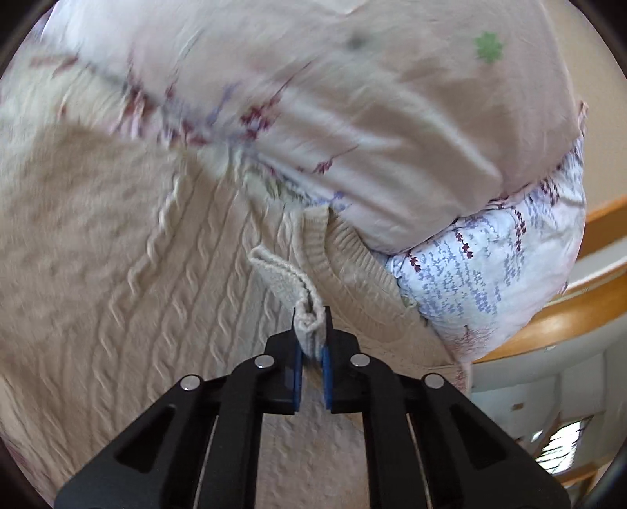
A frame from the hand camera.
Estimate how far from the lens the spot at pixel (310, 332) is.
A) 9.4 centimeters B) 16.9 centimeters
A
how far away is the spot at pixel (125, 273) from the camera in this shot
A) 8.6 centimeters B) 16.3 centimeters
A
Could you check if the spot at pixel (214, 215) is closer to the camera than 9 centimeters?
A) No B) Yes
A
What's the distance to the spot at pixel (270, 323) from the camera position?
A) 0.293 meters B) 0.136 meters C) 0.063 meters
B
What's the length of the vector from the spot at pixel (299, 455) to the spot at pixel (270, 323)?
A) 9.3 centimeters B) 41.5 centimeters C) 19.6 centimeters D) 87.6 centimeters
A
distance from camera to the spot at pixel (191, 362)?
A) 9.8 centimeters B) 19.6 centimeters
A
